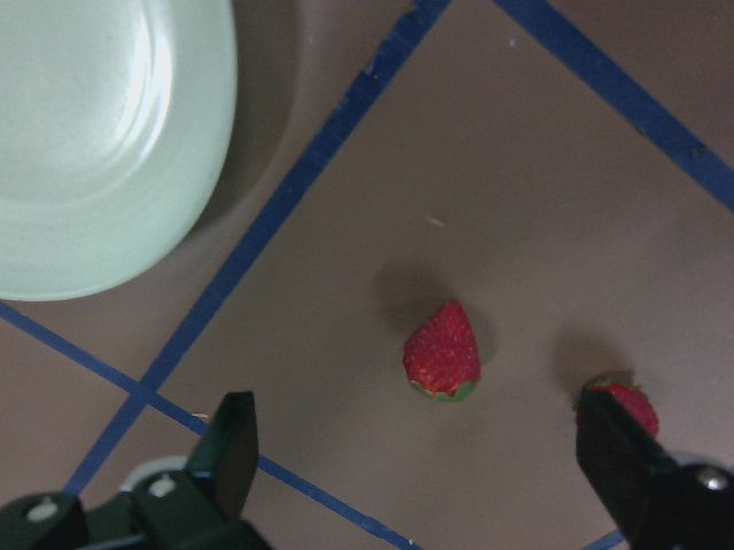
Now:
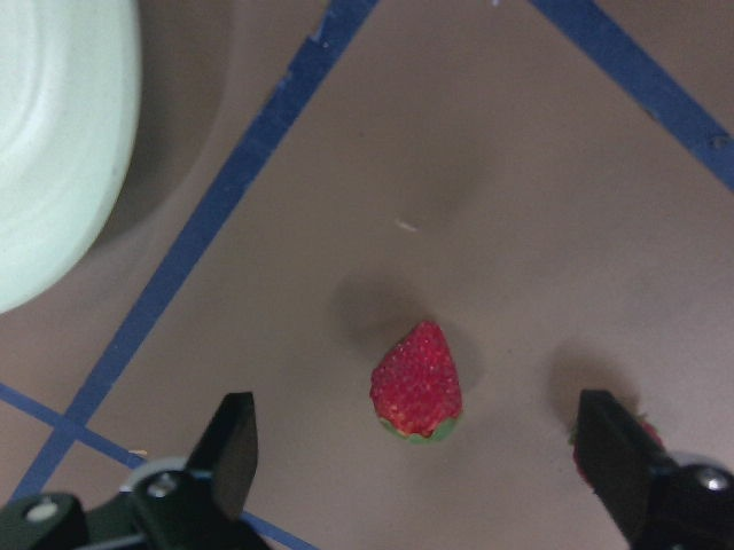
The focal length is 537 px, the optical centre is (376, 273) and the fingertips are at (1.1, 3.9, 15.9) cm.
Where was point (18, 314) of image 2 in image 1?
[110, 295]
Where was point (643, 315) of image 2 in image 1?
[636, 298]
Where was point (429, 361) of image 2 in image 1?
[453, 333]
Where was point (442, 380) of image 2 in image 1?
[464, 349]
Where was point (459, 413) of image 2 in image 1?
[477, 377]
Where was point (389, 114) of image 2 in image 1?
[424, 130]
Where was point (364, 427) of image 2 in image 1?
[396, 389]
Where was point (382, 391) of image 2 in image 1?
[413, 357]
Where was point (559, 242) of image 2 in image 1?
[563, 236]
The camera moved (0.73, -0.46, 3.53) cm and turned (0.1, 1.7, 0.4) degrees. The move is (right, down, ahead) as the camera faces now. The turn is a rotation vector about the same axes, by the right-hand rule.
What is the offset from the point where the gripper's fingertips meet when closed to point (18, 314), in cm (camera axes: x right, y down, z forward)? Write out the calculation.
Same point in image 1: (110, 295)
Lens distortion: small
Corrected for the turn = (110, 295) rotated by (-0.1, -1.7, -0.4) degrees = (90, 298)
Parallax in x = 90 − 18 = 72 px
Pixels from centre = 90 − 376 = -286 px
Depth = (focal length × move right − pixels from centre × move ahead) / parallax = (537 × 0.73 − (-286) × 3.53) / 72 = (392.01 − (-1009.58)) / 72 = 1401.59 / 72 = 19.5 cm
Right of the camera = (x − centre x) × depth / focal length = (18 − 376) × 19.5 / 537 = -13.0 cm
Down from the camera = (y − centre y) × depth / focal length = (314 − 273) × 19.5 / 537 = 1.5 cm
From the fingertips = (right, down, depth) − fingertips = (-13.0, 1.5, 19.5) − (1.1, 3.9, 15.9) = (-14.1, -2.4, 3.6) cm
Would closing now pinch that exact spot? no
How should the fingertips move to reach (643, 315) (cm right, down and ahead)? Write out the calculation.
Same point in image 1: (636, 298)
Lens distortion: small
Corrected for the turn = (636, 298) rotated by (-0.1, -1.7, -0.4) degrees = (617, 297)
Parallax in x = 617 − 643 = -26 px
Pixels from centre = 617 − 376 = 241 px
Depth = (focal length × move right − pixels from centre × move ahead) / parallax = (537 × 0.73 − 241 × 3.53) / (-26) = (392.01 − 850.73) / (-26) = -458.72 / (-26) = 17.6 cm
Right of the camera = (x − centre x) × depth / focal length = (643 − 376) × 17.6 / 537 = 8.8 cm
Down from the camera = (y − centre y) × depth / focal length = (315 − 273) × 17.6 / 537 = 1.4 cm
From the fingertips = (right, down, depth) − fingertips = (8.8, 1.4, 17.6) − (1.1, 3.9, 15.9) = (7.7, -2.5, 1.7) cm
Would closing now pinch that exact spot? no
